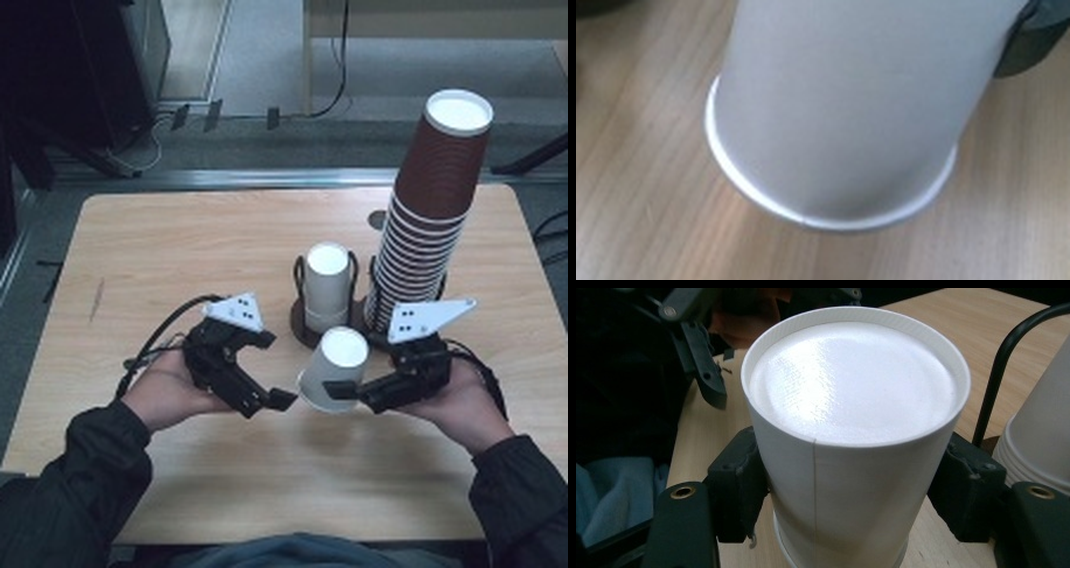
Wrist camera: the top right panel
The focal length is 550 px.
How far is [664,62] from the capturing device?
0.250 m

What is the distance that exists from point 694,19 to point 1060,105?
0.655ft

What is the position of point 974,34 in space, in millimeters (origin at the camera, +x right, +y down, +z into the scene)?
(29, -20, 113)

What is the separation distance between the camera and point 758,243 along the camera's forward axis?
21.8 cm

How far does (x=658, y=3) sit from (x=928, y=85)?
188 mm

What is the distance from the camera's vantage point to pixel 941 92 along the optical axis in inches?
4.78

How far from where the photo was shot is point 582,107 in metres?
0.224

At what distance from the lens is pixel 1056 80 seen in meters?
0.327

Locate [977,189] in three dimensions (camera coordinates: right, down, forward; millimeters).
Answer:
(71, 24, 268)

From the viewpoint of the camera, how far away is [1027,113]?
306 mm

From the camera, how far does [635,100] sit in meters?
0.234

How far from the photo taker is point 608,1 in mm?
249

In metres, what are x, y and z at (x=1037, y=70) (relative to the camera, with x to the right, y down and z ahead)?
(0.117, -0.038, 0.327)

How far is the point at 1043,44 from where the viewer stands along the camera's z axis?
0.400 ft

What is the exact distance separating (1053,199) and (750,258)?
15.4cm
